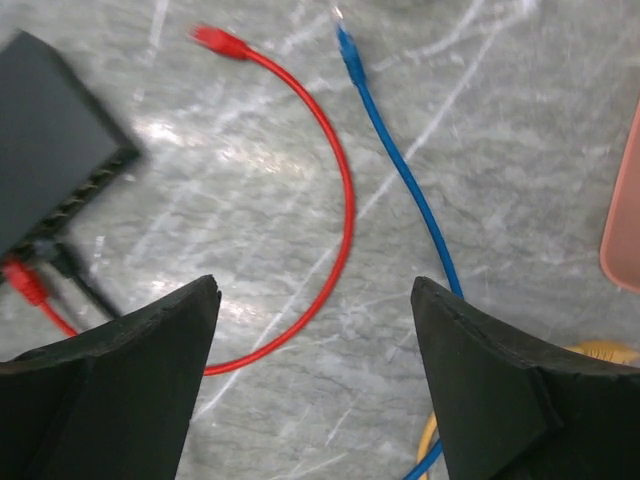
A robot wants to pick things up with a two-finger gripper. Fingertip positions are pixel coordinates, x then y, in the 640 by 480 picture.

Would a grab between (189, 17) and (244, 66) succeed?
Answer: No

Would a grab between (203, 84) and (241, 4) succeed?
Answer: Yes

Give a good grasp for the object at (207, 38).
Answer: [[222, 80], [252, 24]]

